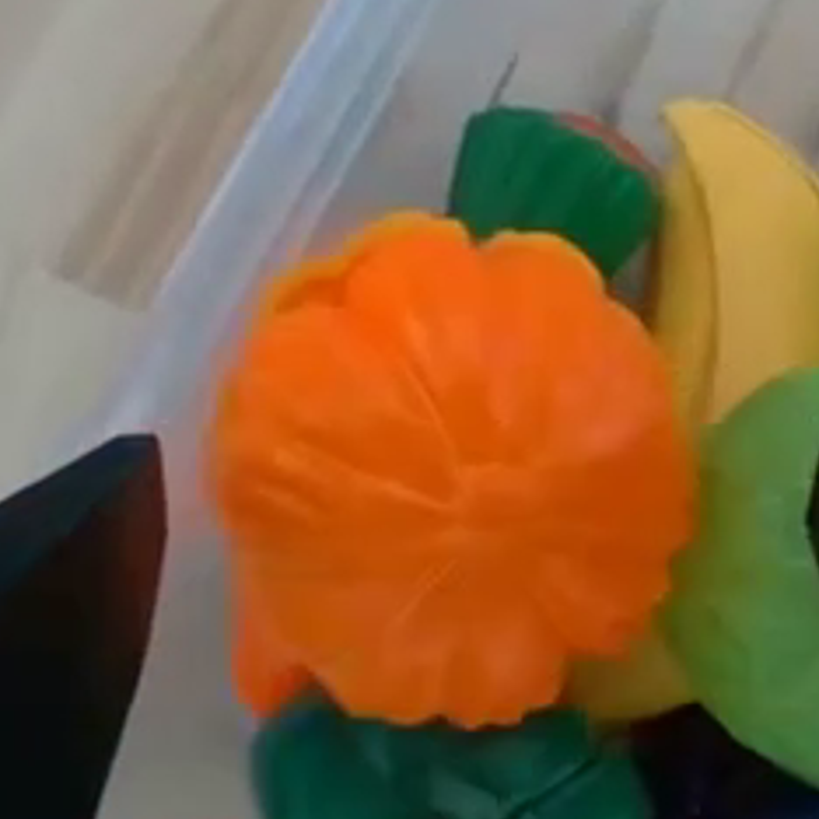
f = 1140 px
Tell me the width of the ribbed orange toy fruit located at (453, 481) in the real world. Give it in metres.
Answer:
About 0.050 m
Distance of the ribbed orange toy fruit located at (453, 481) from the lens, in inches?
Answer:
About 4.2 in
